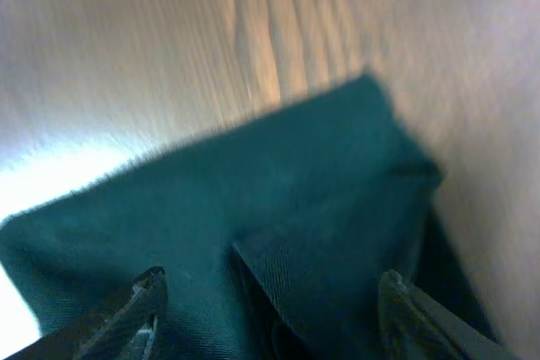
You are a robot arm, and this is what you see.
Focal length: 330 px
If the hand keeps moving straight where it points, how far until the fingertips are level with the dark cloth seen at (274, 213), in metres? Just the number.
0.067
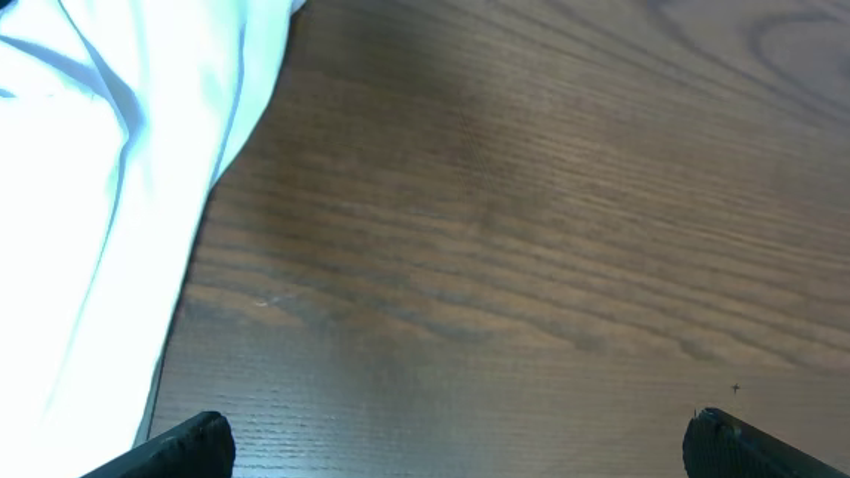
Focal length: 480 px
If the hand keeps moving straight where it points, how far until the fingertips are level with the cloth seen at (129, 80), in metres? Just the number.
0.156
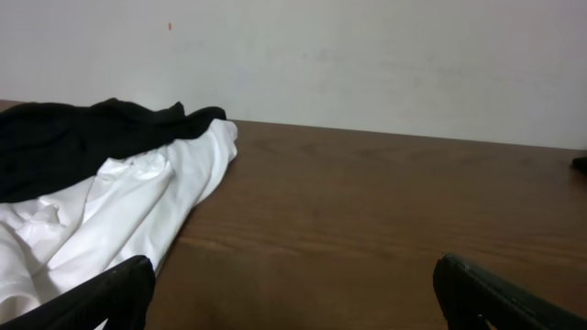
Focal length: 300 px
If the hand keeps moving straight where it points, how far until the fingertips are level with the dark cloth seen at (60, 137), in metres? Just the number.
0.276
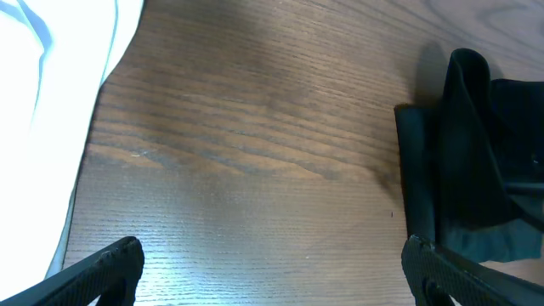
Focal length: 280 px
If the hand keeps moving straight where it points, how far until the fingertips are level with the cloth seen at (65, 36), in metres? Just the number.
0.147
